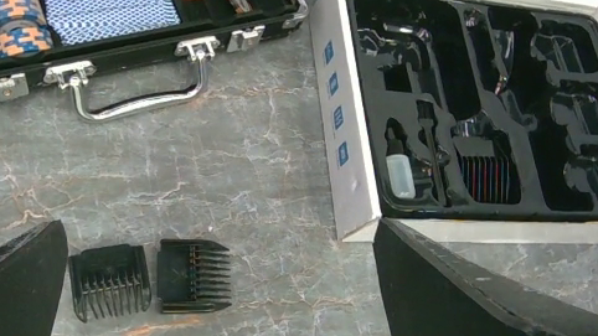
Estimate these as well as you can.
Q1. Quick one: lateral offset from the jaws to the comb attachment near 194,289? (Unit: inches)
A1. 0.8 to the left

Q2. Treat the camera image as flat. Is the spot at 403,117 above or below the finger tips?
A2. Above

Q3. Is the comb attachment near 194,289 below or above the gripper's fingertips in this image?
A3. Below

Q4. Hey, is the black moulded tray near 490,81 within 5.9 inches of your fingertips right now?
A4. No

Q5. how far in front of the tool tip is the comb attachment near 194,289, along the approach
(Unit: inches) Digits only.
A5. 3.2

